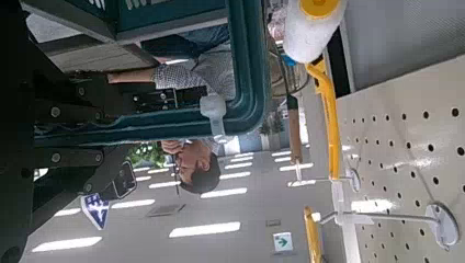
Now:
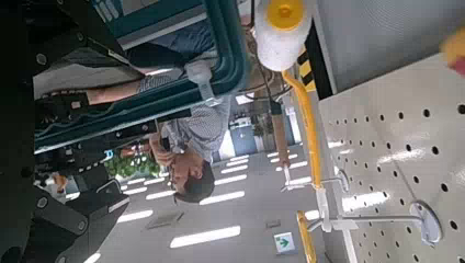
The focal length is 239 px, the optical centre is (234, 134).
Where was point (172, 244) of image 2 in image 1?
[172, 234]
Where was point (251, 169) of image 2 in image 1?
[255, 166]
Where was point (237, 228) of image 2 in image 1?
[237, 224]
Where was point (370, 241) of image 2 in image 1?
[377, 242]
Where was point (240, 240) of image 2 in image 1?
[239, 236]
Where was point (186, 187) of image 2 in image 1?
[193, 178]
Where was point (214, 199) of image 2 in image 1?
[217, 194]
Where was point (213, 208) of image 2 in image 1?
[215, 202]
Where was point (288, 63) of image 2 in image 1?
[316, 53]
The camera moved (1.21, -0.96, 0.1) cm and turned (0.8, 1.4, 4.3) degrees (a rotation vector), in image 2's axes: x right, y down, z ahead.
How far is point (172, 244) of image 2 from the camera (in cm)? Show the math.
In image 1: (172, 234)
Lens distortion: small
Corrected for the turn = (172, 234) rotated by (-0.8, -1.4, -4.3) degrees = (173, 243)
Shift in x = 173 - 172 = 1 px, too small to triangulate
Depth by eye: about 360.0 cm
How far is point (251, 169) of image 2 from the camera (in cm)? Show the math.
In image 1: (255, 166)
Lens distortion: small
Corrected for the turn = (255, 166) rotated by (-0.8, -1.4, -4.3) degrees = (252, 168)
Shift in x = 252 - 251 = 1 px, too small to triangulate
Depth by eye: about 491.0 cm
